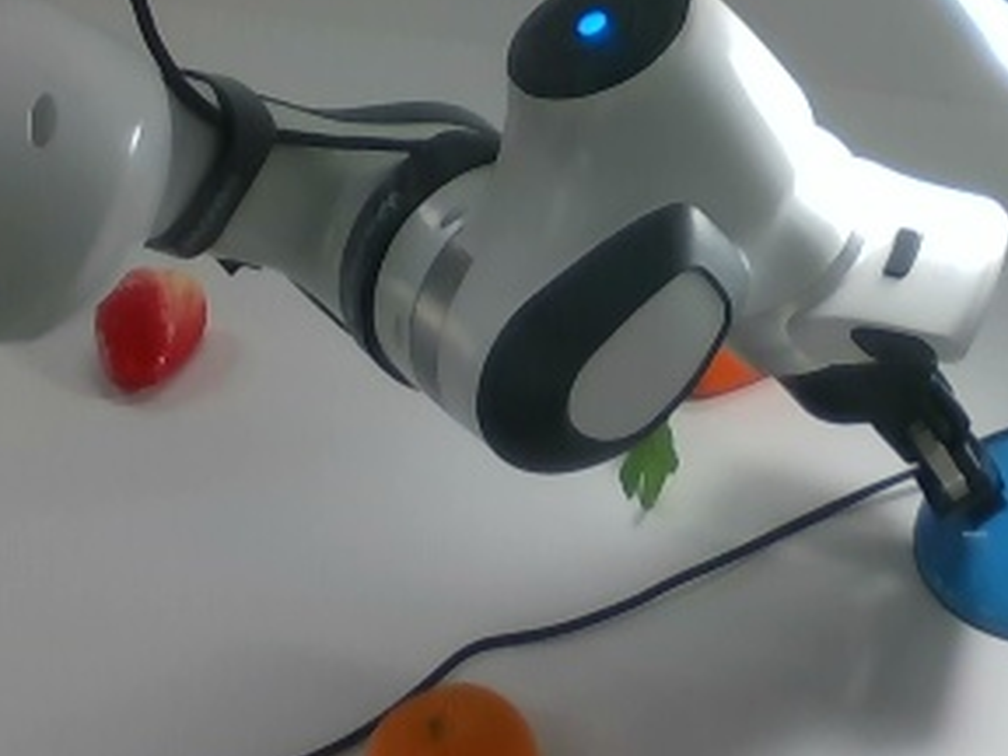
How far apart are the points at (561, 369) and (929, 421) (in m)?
0.215
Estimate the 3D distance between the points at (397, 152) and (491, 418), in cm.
12.0
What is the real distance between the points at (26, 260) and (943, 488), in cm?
43.3
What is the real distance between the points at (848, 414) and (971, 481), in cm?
6.1
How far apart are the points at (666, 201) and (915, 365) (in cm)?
17.3
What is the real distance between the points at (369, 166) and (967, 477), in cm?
28.3
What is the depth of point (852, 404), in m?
0.867
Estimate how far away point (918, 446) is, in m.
0.890
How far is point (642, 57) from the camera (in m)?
0.723
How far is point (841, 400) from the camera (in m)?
0.865
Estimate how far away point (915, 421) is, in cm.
88.2
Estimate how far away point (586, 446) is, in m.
0.749
